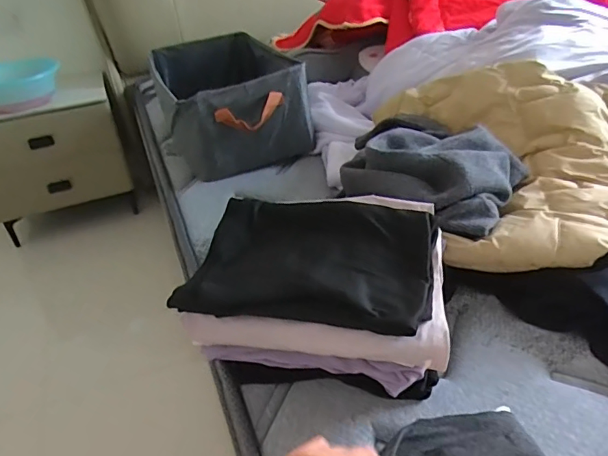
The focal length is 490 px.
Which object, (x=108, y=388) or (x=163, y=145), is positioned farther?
(x=108, y=388)

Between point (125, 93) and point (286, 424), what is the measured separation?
1.536m

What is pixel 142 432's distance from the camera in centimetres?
148.7

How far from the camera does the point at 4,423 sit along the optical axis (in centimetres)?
123.9

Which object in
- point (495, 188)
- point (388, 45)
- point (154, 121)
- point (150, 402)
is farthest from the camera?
point (150, 402)

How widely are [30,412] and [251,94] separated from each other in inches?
39.28

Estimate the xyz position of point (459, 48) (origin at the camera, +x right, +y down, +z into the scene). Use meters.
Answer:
(0.343, -0.396, 1.074)

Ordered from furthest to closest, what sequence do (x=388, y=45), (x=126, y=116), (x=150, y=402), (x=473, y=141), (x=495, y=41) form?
1. (x=126, y=116)
2. (x=150, y=402)
3. (x=388, y=45)
4. (x=495, y=41)
5. (x=473, y=141)

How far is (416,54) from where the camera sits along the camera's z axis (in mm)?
1114

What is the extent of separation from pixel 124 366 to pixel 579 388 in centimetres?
120.8

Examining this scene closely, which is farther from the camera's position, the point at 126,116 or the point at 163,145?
the point at 126,116

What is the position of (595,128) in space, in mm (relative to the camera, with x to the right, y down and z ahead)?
(461, -157, 771)

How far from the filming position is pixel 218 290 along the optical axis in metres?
0.535

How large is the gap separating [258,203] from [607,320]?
45.1 cm

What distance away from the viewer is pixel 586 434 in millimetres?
497

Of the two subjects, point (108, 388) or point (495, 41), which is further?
point (108, 388)

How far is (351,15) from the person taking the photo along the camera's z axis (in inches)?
46.26

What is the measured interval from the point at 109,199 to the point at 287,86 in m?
1.100

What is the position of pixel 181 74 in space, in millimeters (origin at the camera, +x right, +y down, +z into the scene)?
(-344, -432, 1368)

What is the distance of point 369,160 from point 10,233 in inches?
59.43

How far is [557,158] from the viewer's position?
0.752 m

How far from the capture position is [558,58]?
36.14 inches

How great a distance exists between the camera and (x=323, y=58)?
1311 millimetres
